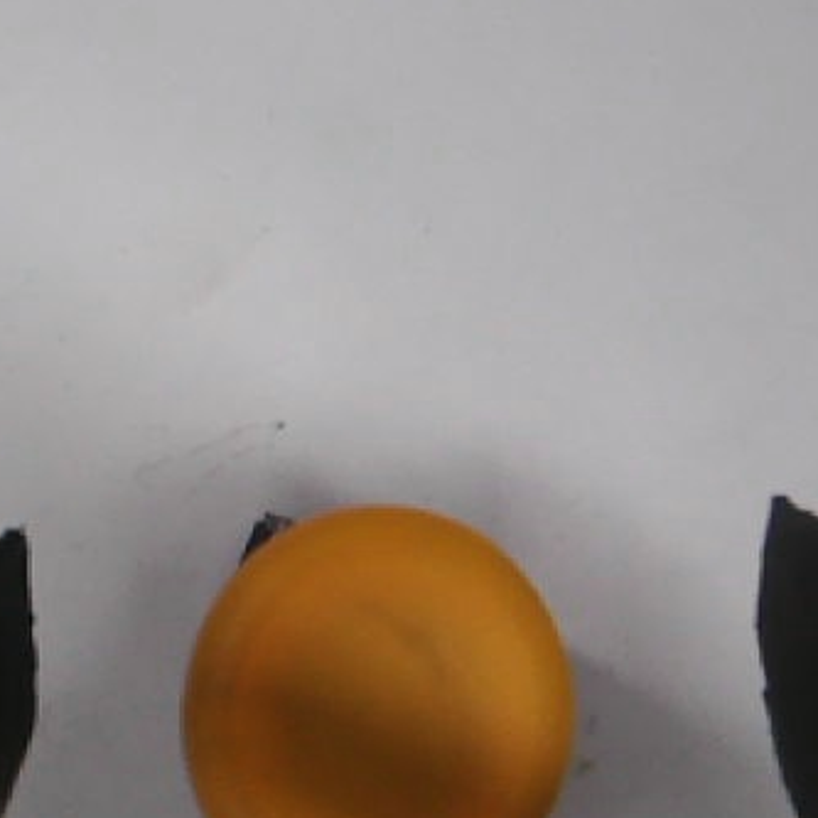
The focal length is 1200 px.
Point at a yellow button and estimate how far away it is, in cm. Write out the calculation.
Position in the image: (379, 681)
Opposite edges: (196, 654), (562, 776)
Span in pixels = √((562 − 196)² + (776 − 654)²) = 386 px
Real span ≈ 3.8 cm
Distance = focal length × real span / span in pixels = 1200 × 3.8 / 386 = 11.8 cm
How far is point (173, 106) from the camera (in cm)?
20.3
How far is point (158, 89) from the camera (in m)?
0.20
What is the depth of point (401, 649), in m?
0.12
